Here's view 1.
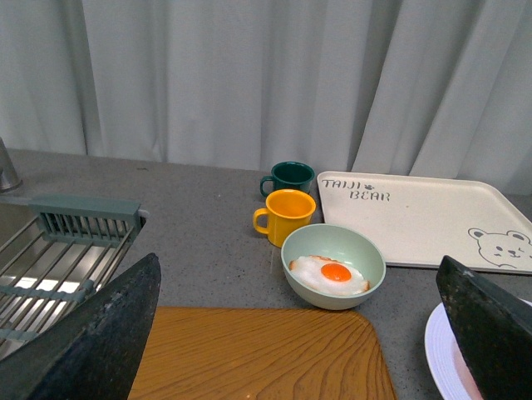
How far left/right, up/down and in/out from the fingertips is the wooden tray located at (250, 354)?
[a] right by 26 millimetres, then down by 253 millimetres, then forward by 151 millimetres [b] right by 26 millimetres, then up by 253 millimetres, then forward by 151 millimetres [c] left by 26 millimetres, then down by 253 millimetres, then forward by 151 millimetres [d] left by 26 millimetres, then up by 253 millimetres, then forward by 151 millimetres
c
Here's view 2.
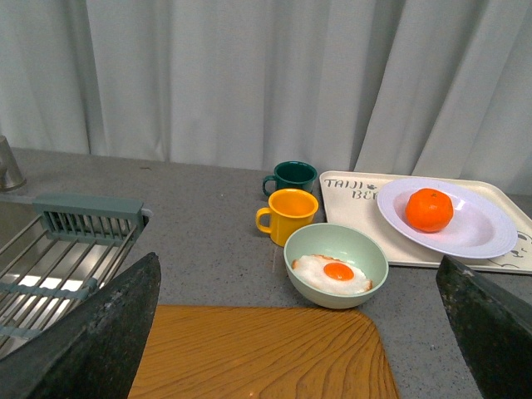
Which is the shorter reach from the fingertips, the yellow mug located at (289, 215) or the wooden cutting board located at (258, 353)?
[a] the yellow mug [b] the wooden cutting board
b
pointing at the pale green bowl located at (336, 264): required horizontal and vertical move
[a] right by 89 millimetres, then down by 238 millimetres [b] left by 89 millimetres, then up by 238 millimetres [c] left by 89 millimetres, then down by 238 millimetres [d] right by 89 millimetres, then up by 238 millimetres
a
